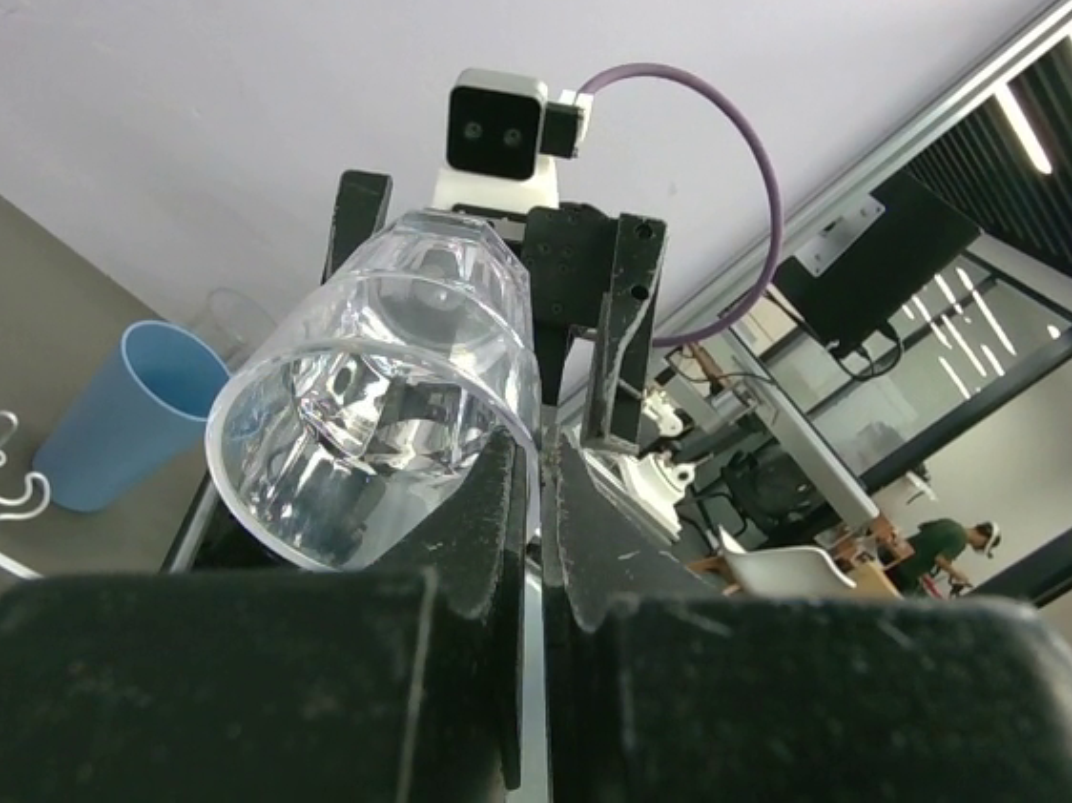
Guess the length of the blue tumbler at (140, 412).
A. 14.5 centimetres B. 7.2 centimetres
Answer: A
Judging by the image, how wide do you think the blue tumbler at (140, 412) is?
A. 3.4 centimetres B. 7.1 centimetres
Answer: B
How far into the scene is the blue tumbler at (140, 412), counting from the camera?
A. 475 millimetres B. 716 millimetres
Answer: A
